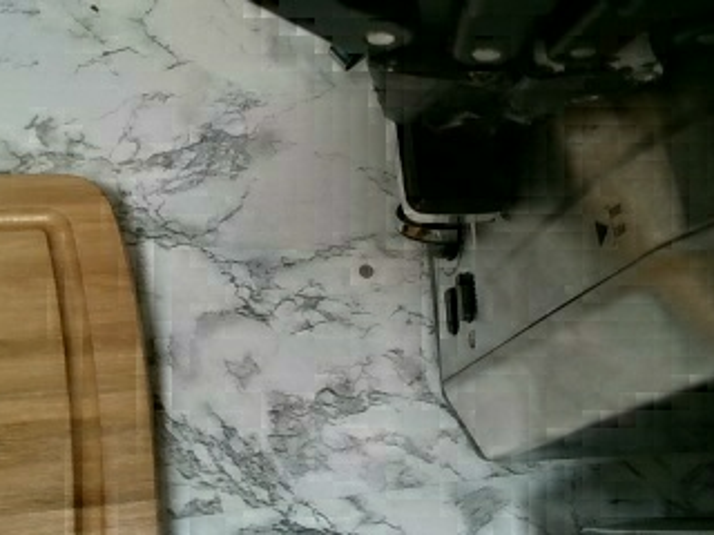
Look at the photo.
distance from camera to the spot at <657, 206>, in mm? Somewhere near 132 mm.
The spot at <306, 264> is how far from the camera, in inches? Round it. 11 in from the camera.
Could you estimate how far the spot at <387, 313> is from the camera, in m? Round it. 0.28 m, roughly.
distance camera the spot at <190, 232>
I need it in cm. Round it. Close to 28 cm.
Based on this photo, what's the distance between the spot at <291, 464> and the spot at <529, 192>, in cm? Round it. Close to 14 cm.
